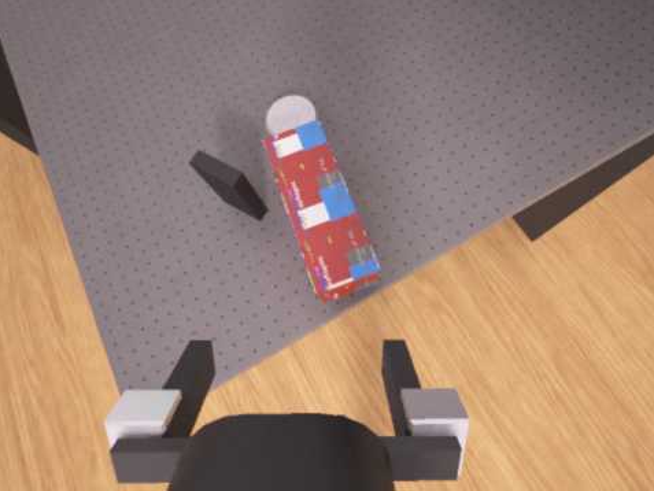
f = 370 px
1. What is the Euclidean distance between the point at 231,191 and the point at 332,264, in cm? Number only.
16.7
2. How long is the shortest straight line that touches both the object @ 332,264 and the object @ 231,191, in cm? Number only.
3.4
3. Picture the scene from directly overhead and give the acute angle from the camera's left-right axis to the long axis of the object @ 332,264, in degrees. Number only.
70
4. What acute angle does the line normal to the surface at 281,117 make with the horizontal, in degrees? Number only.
90
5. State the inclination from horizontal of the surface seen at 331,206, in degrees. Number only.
0
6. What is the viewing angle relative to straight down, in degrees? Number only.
18
